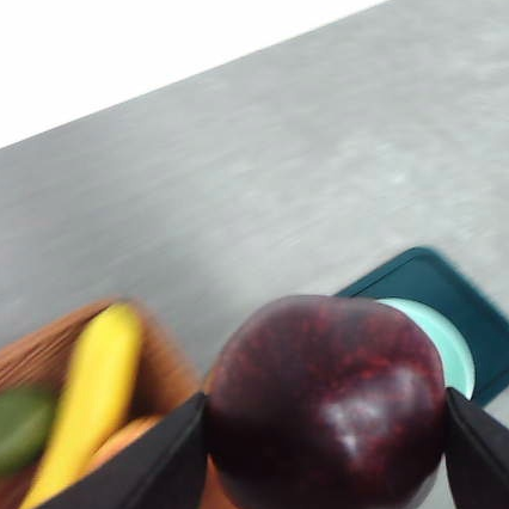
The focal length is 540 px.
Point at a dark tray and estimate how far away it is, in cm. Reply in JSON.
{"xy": [491, 335], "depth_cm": 51.6}
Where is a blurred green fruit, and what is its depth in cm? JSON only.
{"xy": [2, 429], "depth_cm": 37.3}
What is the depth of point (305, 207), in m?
0.587
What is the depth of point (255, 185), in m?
0.598
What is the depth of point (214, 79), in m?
0.688
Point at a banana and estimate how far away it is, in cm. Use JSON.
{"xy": [91, 394], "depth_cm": 38.5}
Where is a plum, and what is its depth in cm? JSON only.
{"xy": [329, 433], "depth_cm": 9.9}
